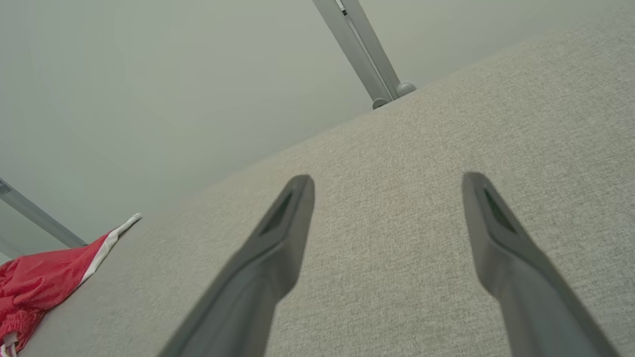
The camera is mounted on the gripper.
As far as I can tell, the spot at (23,7) is 69 cm from the camera.
Between the spot at (82,301) and the spot at (63,152), the one lying at greater depth is the spot at (63,152).
Relative to the camera, the spot at (530,23) sits at a depth of 59 cm.
The distance from the camera to the spot at (544,154) is 24 cm.
Comparing the spot at (79,69) and the spot at (626,334), the smaller distance from the camera belongs to the spot at (626,334).
